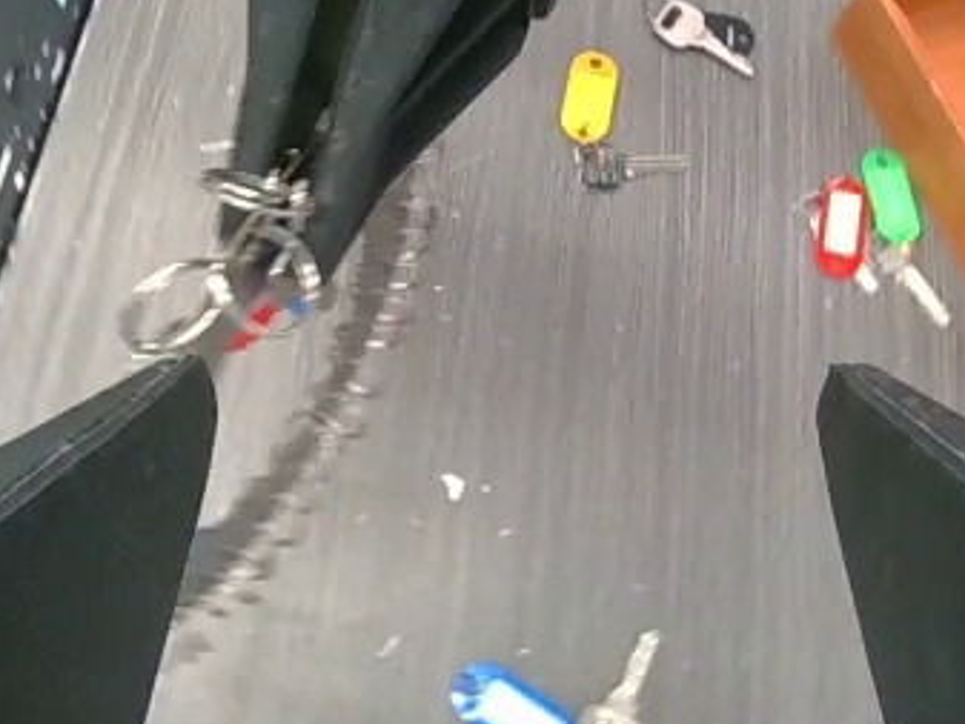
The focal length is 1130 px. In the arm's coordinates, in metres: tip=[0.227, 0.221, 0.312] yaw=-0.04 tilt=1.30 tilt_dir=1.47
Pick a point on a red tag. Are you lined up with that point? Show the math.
Red tag: pixel (840, 204)
Going straight down, the gripper lands at: (355, 620)
Error right in the image ≈ 0.207 m
Error up in the image ≈ 0.184 m
Image right, in the arm's axes = (cos(yaw), sin(yaw)) = (cos(-0.04), sin(-0.04)) = (0.999, -0.040)
Image up, in the arm's axes = (-sin(yaw), cos(yaw)) = (0.040, 0.999)
Move = error right · image right + error up · image up = 0.207 · (0.999, -0.040) + 0.184 · (0.040, 0.999) = (0.214, 0.176) m
New position = tip + move = (0.227, 0.221) + (0.214, 0.176) = (0.441, 0.397) m
Distance to move = √(0.214² + 0.176²) = 0.277 m
Lined up (within 0.02 m)? 0.277 ≥ 0.02, so no
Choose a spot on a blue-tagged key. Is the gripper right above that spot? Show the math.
Blue-tagged key: pixel (491, 696)
Going straight down, the gripper lands at: (355, 620)
Error right in the image ≈ 0.051 m
Error up in the image ≈ -0.026 m
Image right, in the arm's axes = (cos(yaw), sin(yaw)) = (cos(-0.04), sin(-0.04)) = (0.999, -0.040)
Image up, in the arm's axes = (-sin(yaw), cos(yaw)) = (0.040, 0.999)
Move = error right · image right + error up · image up = 0.051 · (0.999, -0.040) + (-0.026) · (0.040, 0.999) = (0.050, -0.028) m
New position = tip + move = (0.227, 0.221) + (0.050, -0.028) = (0.277, 0.193) m
Distance to move = √(0.050² + (-0.028)²) = 0.057 m
Lined up (within 0.02 m)? 0.057 ≥ 0.02, so no
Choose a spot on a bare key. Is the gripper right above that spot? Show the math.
Bare key: pixel (680, 24)
Going straight down, the gripper lands at: (355, 620)
Error right in the image ≈ 0.136 m
Error up in the image ≈ 0.276 m
Image right, in the arm's axes = (cos(yaw), sin(yaw)) = (cos(-0.04), sin(-0.04)) = (0.999, -0.040)
Image up, in the arm's axes = (-sin(yaw), cos(yaw)) = (0.040, 0.999)
Move = error right · image right + error up · image up = 0.136 · (0.999, -0.040) + 0.276 · (0.040, 0.999) = (0.147, 0.270) m
New position = tip + move = (0.227, 0.221) + (0.147, 0.270) = (0.374, 0.491) m
Distance to move = √(0.147² + 0.270²) = 0.307 m
Lined up (within 0.02 m)? 0.307 ≥ 0.02, so no
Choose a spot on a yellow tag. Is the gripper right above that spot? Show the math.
Yellow tag: pixel (591, 90)
Going straight down, the gripper lands at: (355, 620)
Error right in the image ≈ 0.093 m
Error up in the image ≈ 0.235 m
Image right, in the arm's axes = (cos(yaw), sin(yaw)) = (cos(-0.04), sin(-0.04)) = (0.999, -0.040)
Image up, in the arm's axes = (-sin(yaw), cos(yaw)) = (0.040, 0.999)
Move = error right · image right + error up · image up = 0.093 · (0.999, -0.040) + 0.235 · (0.040, 0.999) = (0.102, 0.231) m
New position = tip + move = (0.227, 0.221) + (0.102, 0.231) = (0.329, 0.452) m
Distance to move = √(0.102² + 0.231²) = 0.253 m
Lined up (within 0.02 m)? 0.253 ≥ 0.02, so no
